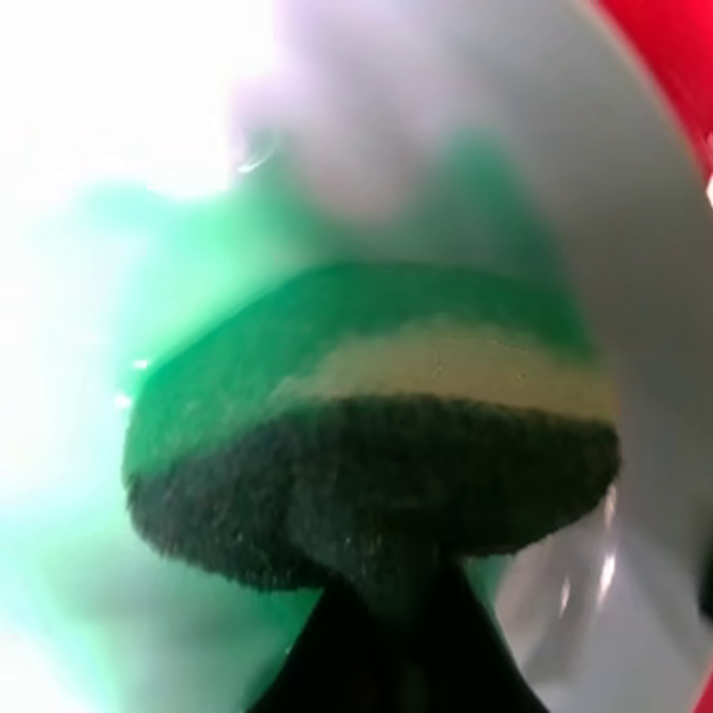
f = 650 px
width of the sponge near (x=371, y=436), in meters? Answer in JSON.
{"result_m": 0.042}
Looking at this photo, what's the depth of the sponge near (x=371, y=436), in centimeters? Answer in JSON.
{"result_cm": 7.5}
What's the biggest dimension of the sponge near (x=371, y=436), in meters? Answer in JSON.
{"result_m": 0.066}
